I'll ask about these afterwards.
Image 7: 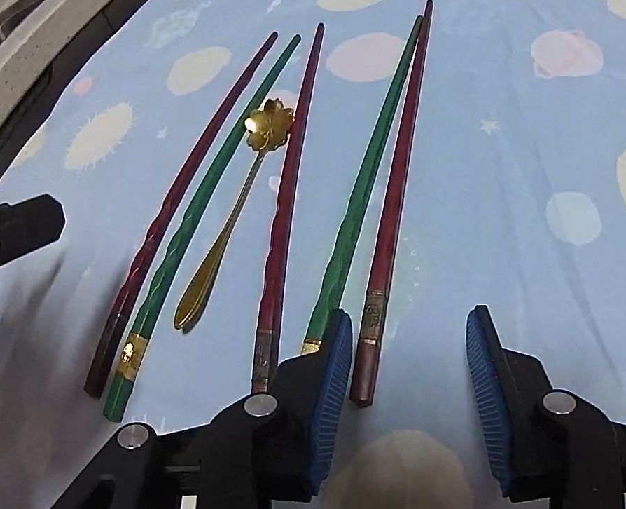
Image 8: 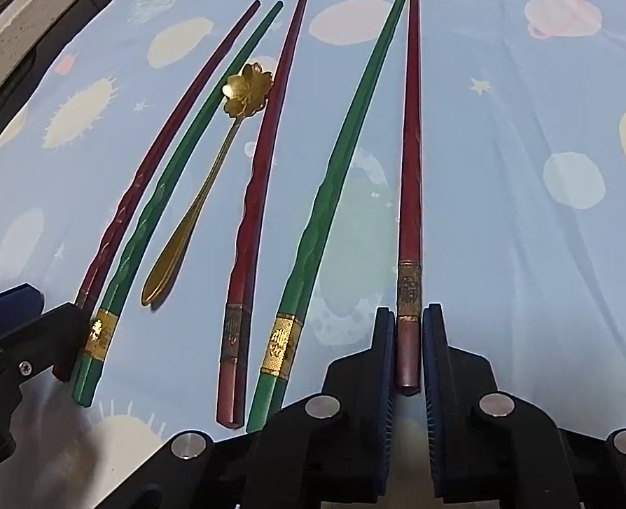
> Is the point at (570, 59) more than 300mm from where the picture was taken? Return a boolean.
False
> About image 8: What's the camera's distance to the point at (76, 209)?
Approximately 204mm
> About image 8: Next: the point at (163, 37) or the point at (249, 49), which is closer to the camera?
The point at (249, 49)
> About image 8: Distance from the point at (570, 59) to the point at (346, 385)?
Approximately 166mm
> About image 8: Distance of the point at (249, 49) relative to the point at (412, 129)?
Approximately 116mm
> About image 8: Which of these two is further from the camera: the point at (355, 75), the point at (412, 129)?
The point at (355, 75)
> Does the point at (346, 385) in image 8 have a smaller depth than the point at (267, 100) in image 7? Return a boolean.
True
